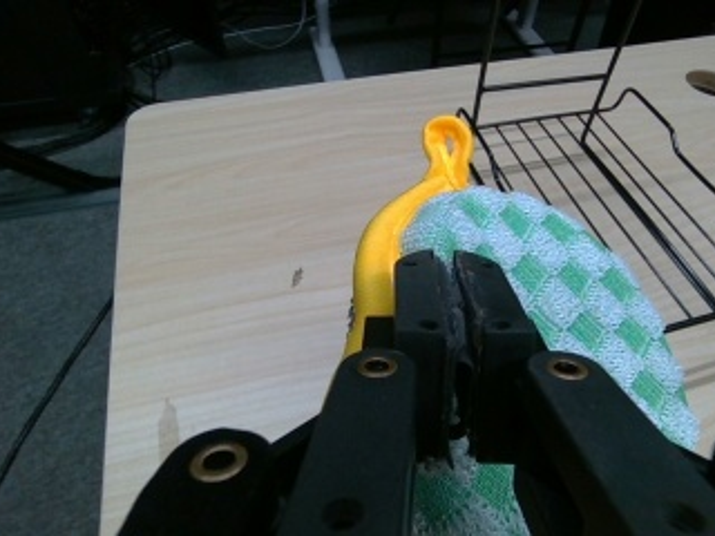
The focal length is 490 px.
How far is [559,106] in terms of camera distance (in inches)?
17.07

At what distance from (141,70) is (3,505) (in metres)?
1.35

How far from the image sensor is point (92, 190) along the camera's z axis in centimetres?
135.8

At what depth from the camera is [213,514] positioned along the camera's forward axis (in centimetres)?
5.2

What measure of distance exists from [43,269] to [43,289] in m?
0.06

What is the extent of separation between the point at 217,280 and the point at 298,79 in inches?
58.68

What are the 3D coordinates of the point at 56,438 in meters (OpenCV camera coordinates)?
(-0.550, 0.315, 0.941)

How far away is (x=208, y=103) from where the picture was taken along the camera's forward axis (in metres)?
0.44

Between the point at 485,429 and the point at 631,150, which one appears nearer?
the point at 485,429

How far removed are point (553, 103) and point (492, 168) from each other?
0.12 meters

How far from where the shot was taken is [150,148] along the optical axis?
1.331 feet

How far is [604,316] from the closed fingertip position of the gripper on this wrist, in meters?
0.05

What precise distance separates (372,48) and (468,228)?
181.2cm

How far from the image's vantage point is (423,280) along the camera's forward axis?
0.09 metres

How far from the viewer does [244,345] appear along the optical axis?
0.29 m

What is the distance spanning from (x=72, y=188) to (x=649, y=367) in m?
1.50

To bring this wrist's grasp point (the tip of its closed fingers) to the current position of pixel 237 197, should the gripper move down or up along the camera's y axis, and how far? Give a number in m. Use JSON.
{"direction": "up", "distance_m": 0.059}

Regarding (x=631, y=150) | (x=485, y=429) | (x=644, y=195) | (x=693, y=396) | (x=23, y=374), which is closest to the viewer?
(x=485, y=429)

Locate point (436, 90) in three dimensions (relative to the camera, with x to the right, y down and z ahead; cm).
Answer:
(7.6, -16.8, 45.3)

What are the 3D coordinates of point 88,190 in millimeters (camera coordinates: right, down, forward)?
(-712, -205, 1356)

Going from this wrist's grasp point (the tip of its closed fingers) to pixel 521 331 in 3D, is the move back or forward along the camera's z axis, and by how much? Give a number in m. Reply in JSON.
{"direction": "back", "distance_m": 0.035}

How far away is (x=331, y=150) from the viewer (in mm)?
399

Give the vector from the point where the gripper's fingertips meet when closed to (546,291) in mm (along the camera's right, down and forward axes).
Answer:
(30, -1, 13)

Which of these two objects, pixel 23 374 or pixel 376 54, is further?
pixel 376 54

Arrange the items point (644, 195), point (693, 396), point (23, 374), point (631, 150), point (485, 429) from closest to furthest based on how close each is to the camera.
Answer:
point (485, 429) → point (693, 396) → point (644, 195) → point (631, 150) → point (23, 374)

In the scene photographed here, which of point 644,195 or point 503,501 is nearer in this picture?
point 503,501

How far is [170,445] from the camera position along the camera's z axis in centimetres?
25.6
